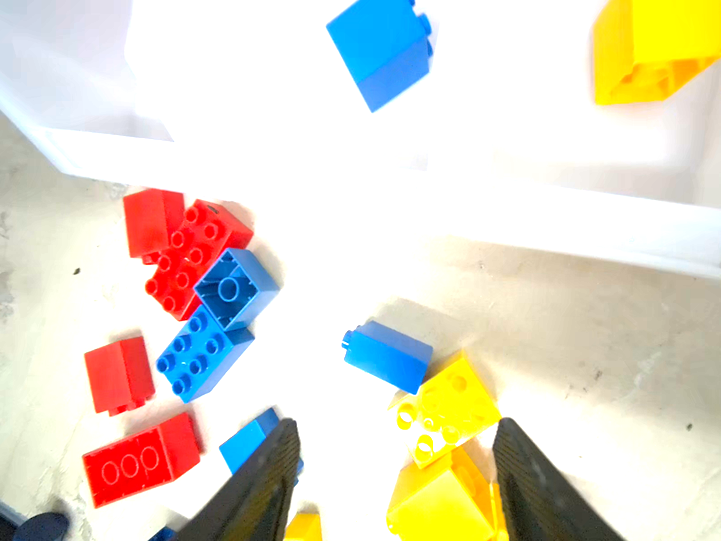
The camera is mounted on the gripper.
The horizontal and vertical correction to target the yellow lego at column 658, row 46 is 10.4 centimeters to the right and 10.6 centimeters up.
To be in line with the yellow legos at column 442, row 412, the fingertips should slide 2.4 centimeters to the right.
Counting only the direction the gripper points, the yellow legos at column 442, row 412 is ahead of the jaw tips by 4.1 centimeters.
